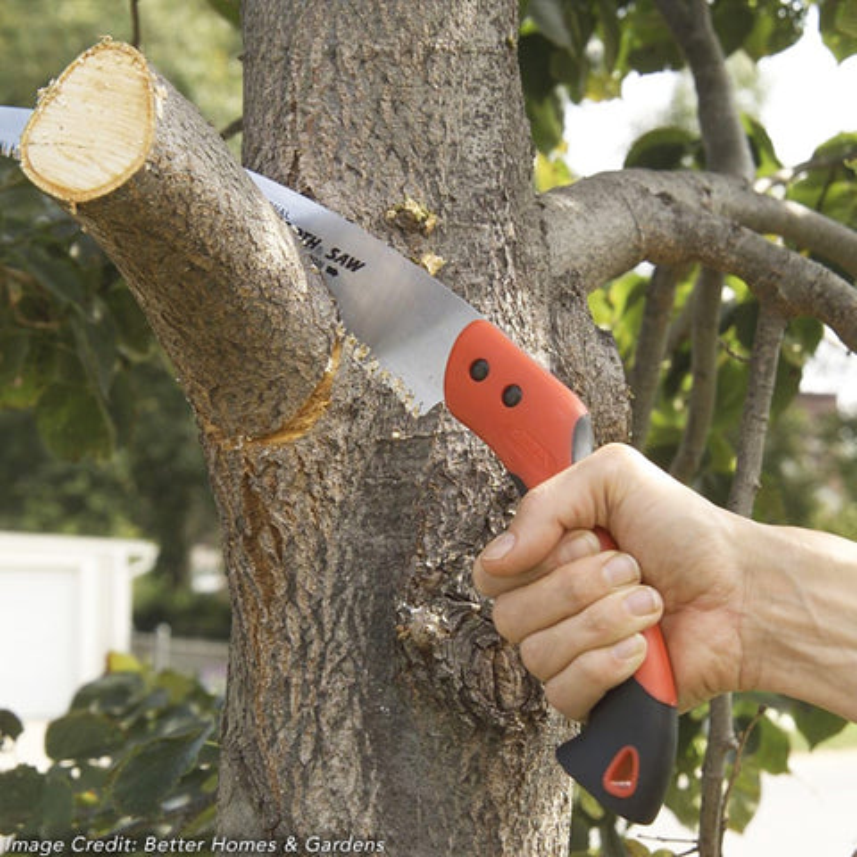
The width of the cut branch stub at pixel (186, 241) is 57 mm.
In real life, the orange saw handle is about 209 mm long.
The camera sees the orange saw handle at a depth of 687 mm.
The cut branch stub at pixel (186, 241) appears at a camera distance of 607 mm.
